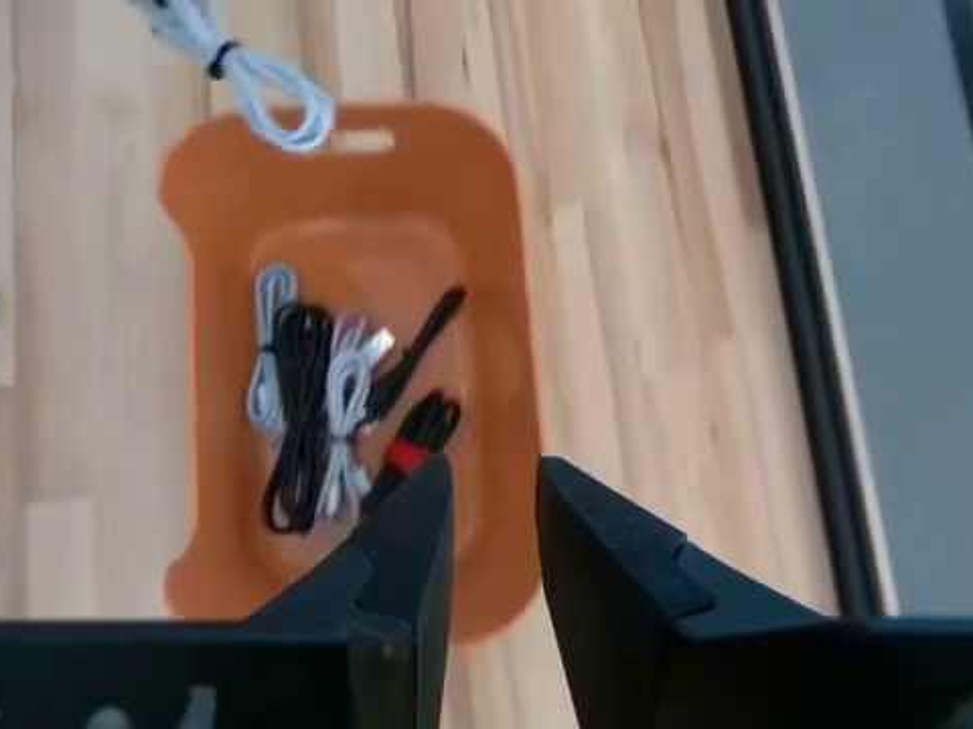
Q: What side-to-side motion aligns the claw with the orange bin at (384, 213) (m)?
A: 0.047 meters left
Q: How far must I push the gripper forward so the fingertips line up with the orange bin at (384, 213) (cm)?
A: 35.9 centimeters
